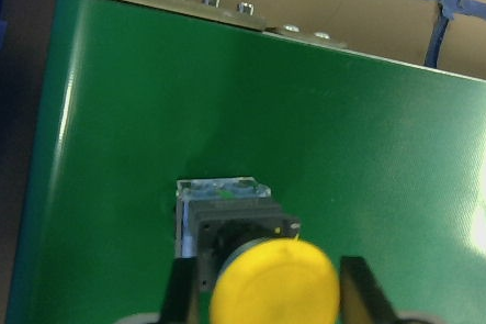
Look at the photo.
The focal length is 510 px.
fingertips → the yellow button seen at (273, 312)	0.022 metres.
